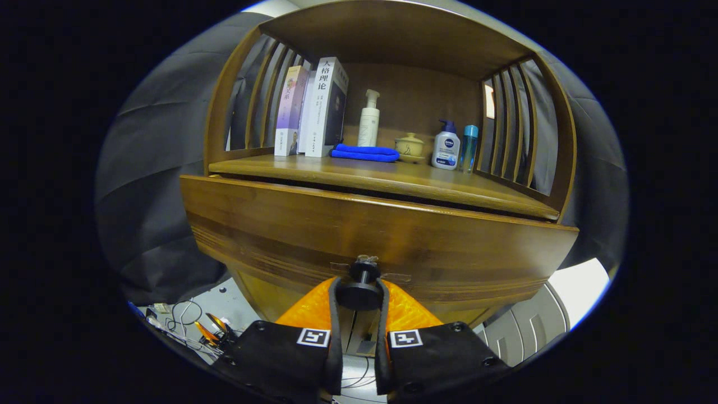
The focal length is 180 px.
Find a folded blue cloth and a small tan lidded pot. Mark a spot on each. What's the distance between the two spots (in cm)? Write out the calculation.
Folded blue cloth: at (364, 152), depth ≈ 35.1 cm
Small tan lidded pot: at (410, 147), depth ≈ 39.3 cm
Gap in the image plane ≈ 11.1 cm
Depth gap = 39.3 - 35.1 = 4.2 cm
Straight-line distance = √(gap in the image plane² + depth gap²) = √(11.1² + 4.2²) = 11.9 cm
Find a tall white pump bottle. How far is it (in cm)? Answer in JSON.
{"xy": [369, 120], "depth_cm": 37.1}
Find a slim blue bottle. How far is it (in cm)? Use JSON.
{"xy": [469, 147], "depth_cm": 37.5}
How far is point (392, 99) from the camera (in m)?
0.43
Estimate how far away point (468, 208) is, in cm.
17.2
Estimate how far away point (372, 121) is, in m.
0.37
